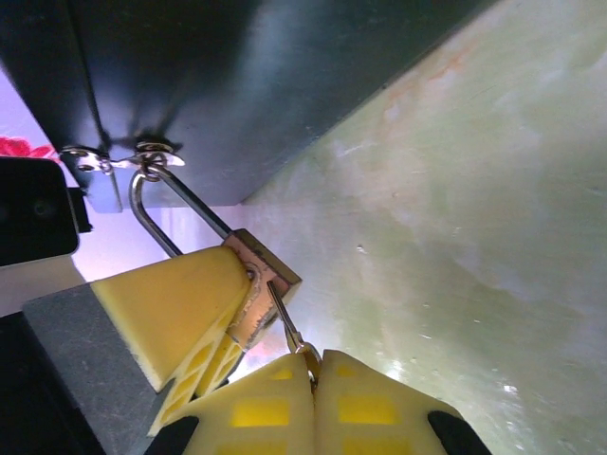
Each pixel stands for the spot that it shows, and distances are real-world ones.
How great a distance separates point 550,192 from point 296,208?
11.7cm

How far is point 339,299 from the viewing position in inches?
5.86

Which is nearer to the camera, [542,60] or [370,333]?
[542,60]

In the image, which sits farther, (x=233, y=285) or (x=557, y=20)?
(x=233, y=285)

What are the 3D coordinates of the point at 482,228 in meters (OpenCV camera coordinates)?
(0.043, 0.000, 0.089)

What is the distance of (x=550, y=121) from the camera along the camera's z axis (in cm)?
7.4

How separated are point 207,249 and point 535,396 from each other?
0.292ft

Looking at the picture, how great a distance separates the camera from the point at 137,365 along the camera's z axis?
97 mm

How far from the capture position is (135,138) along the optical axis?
0.405 ft

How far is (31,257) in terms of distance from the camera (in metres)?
0.143

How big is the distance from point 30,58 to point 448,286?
0.367 ft

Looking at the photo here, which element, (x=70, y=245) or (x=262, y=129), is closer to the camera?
(x=262, y=129)

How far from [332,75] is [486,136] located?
43 millimetres

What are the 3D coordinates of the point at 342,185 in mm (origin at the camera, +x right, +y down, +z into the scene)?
(14, -16, 142)

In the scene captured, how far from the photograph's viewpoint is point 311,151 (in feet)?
0.533

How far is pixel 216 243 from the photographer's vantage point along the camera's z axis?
316 mm

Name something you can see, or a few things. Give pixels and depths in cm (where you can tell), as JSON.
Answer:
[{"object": "padlock", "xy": [264, 280], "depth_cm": 10.9}, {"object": "thin key", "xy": [283, 318]}]

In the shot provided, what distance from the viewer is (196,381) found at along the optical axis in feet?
0.394
